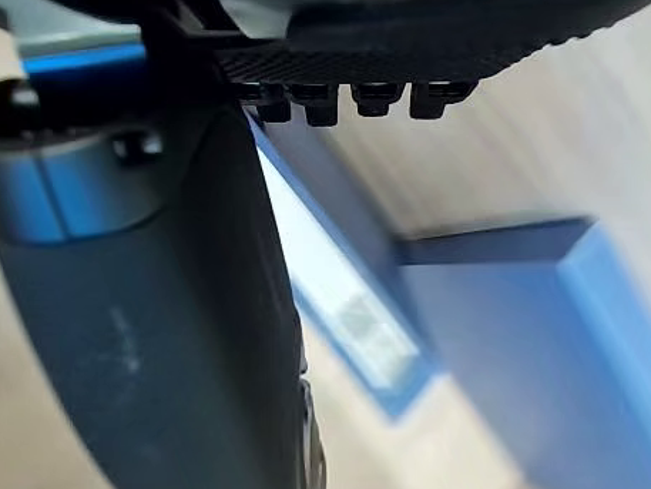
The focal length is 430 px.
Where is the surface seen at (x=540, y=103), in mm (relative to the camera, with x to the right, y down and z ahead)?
(93, -61, 177)

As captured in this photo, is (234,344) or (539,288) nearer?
(234,344)

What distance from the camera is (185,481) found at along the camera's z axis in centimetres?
6.9

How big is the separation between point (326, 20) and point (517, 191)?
0.20 m

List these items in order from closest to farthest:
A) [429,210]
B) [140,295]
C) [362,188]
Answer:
[140,295] → [429,210] → [362,188]

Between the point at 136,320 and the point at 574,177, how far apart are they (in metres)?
0.20

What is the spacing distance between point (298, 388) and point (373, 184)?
0.26 m

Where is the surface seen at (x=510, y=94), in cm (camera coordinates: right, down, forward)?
(8.4, -6.8, 18.6)

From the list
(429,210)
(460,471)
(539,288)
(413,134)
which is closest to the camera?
(539,288)

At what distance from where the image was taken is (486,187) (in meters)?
0.24

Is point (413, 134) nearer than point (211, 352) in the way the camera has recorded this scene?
No

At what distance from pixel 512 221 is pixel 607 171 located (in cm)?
7.0

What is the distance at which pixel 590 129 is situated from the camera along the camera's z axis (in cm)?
16.7

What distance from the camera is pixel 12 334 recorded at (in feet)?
1.05

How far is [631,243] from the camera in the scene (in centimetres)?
18.8

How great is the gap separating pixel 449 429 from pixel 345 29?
43.8 centimetres

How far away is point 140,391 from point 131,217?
0.079 ft

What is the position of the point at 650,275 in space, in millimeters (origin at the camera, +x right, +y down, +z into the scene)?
(151, 15, 193)

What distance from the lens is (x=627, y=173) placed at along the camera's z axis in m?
0.17

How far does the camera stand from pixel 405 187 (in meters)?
0.30

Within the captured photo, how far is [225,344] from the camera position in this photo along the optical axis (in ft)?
0.20

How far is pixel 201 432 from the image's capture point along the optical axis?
2.55 inches

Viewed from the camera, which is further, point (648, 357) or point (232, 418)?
point (648, 357)
